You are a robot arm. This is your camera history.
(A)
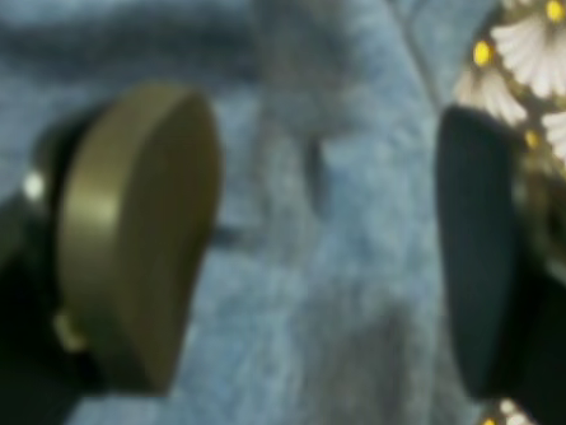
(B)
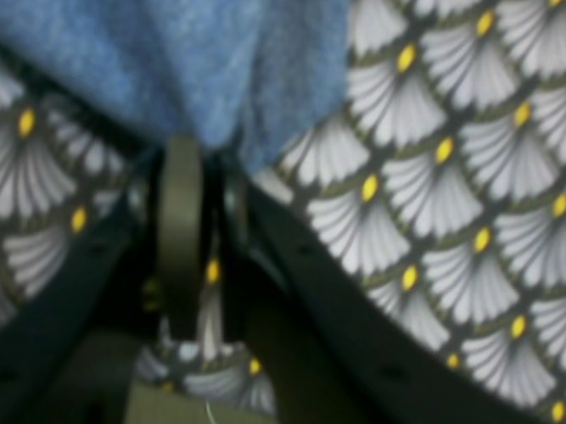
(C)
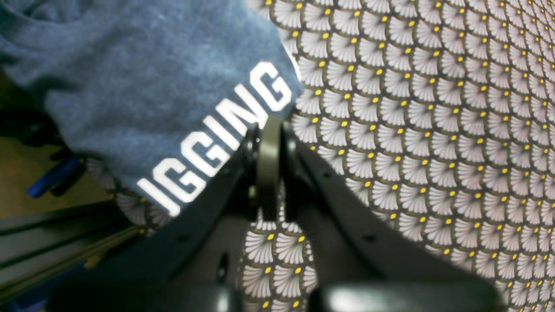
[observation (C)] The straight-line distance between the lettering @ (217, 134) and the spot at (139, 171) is 2 inches.
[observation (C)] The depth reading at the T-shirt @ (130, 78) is 6 inches.
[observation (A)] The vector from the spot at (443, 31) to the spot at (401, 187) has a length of 2 inches.
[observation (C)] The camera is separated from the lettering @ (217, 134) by 7 inches.
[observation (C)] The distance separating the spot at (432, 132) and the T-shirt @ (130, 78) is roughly 10 inches.
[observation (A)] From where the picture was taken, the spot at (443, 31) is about 8 inches away.
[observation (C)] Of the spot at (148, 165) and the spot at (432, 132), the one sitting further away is the spot at (432, 132).
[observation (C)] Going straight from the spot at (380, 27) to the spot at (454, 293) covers 10 inches.
